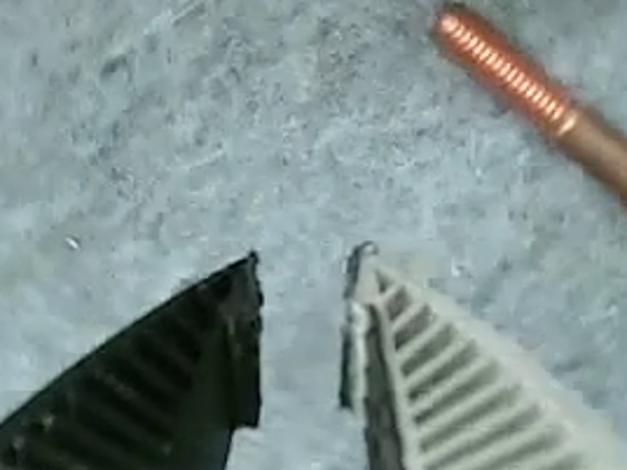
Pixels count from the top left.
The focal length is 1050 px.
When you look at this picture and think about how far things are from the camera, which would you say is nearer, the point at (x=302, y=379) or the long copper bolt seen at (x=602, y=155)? the long copper bolt seen at (x=602, y=155)
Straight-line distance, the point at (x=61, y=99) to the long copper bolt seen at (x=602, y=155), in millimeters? 104 millimeters
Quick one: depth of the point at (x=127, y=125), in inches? 8.1 inches
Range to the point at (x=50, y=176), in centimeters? 21.4 centimeters
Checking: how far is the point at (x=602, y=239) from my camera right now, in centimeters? 20.2 centimeters
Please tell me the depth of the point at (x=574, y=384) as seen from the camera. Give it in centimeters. 21.5 centimeters
